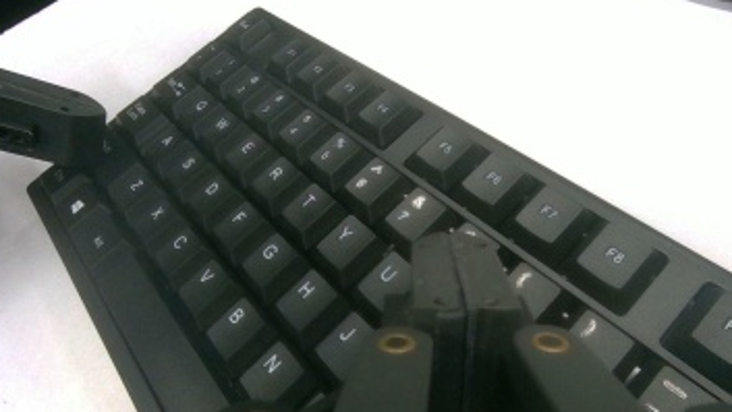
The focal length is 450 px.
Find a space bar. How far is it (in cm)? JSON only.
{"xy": [164, 357], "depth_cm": 12.6}
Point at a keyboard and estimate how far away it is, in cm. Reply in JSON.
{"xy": [258, 201], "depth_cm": 14.9}
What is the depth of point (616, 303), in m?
0.10
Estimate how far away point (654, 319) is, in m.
0.10
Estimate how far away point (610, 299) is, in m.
0.10
